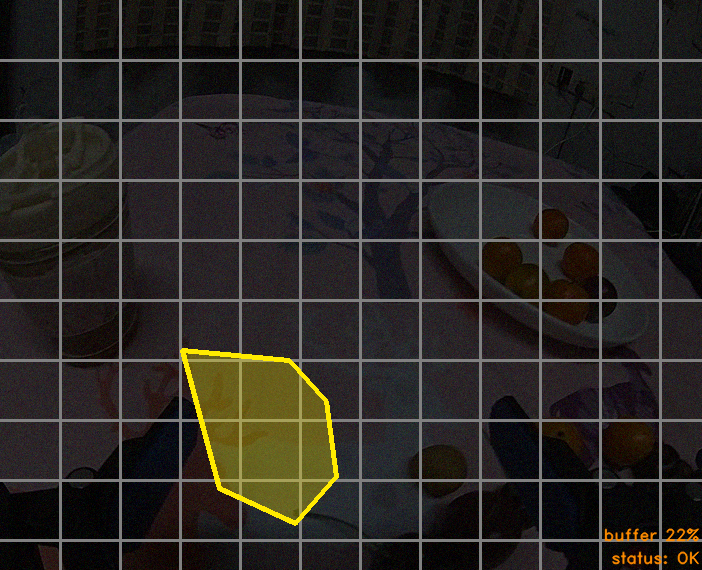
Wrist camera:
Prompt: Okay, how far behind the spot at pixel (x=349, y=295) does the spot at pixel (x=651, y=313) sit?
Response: 0.075 meters

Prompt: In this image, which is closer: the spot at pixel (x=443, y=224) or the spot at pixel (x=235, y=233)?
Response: The spot at pixel (x=235, y=233)

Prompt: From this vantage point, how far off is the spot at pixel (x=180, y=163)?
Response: 0.367 meters

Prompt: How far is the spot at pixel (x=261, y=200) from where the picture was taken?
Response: 0.339 meters

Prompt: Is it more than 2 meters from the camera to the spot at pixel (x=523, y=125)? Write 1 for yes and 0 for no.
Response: 0

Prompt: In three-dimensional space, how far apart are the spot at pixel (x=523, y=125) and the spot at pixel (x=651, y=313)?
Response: 0.964 meters

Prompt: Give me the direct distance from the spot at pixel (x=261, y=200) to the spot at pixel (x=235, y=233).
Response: 0.062 meters

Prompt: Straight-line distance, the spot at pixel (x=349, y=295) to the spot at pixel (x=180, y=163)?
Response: 0.259 meters

